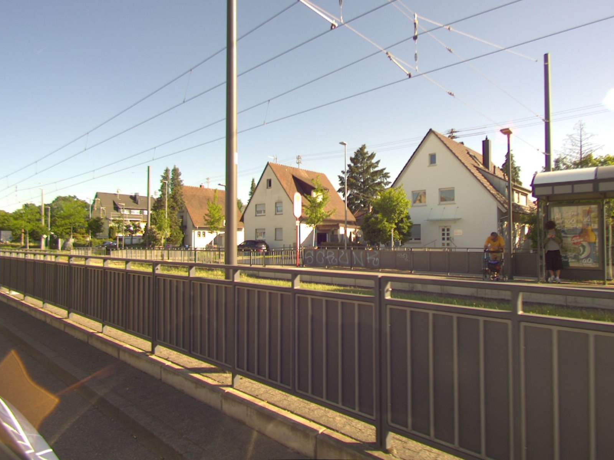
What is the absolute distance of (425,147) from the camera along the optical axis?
29.4 metres

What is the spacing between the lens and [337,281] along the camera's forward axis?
43.5 feet

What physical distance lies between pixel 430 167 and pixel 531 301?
70.4 ft

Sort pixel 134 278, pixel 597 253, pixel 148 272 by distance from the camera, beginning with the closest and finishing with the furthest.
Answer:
pixel 597 253 → pixel 134 278 → pixel 148 272

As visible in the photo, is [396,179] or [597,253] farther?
[396,179]

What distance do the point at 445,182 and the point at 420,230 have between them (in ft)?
13.1

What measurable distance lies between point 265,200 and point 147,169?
1791 centimetres

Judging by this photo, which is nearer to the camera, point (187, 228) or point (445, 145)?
point (445, 145)

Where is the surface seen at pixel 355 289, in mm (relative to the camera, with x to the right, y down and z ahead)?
(1369, 1642, 10741)

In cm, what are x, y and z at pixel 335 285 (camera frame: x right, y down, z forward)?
(89, 167, 1191)

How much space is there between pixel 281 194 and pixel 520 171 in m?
32.7

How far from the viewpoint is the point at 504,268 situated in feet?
35.6

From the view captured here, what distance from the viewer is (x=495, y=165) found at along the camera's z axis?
37.4 metres

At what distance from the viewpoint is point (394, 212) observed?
21.9 metres

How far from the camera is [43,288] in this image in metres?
7.00

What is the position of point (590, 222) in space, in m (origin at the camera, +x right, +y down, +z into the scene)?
(7.98, -0.20, 10.57)

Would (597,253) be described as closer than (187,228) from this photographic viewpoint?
Yes

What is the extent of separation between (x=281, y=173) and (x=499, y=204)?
910 inches

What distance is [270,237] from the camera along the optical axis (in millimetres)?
41404

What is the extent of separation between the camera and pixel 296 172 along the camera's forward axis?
1746 inches

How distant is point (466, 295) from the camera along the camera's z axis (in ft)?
32.9

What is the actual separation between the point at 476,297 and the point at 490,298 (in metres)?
0.33

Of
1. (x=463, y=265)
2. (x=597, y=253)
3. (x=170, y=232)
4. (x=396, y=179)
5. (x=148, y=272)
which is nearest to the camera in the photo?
(x=597, y=253)
